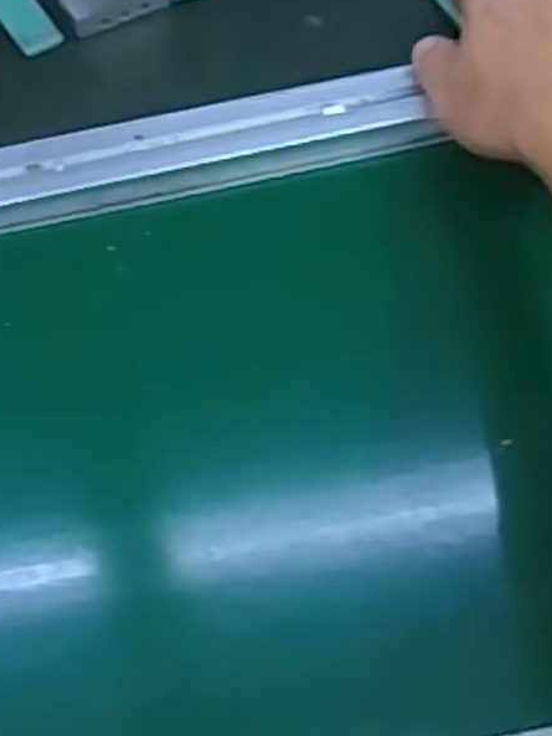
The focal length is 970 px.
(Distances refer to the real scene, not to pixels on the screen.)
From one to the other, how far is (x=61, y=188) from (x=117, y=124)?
48mm

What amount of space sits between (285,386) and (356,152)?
14.3 cm

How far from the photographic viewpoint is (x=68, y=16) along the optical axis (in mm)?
566

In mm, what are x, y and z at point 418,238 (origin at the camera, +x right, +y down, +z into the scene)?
(73, -67, 523)

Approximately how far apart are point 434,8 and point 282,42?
0.286 feet

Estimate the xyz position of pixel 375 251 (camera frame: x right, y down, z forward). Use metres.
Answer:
(0.051, -0.062, 0.531)

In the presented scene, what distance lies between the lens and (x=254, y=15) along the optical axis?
0.584 m

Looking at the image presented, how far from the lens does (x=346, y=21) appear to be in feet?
1.898

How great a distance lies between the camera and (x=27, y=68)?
55.7cm

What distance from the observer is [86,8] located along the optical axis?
0.562 meters

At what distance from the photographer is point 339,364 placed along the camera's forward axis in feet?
1.862

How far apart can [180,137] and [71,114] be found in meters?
0.066

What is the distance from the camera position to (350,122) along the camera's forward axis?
53.0 cm

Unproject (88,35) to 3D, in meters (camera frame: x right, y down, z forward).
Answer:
(-0.110, -0.194, 0.570)

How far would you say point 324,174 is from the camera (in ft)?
1.696

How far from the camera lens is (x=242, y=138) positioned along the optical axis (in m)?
0.530
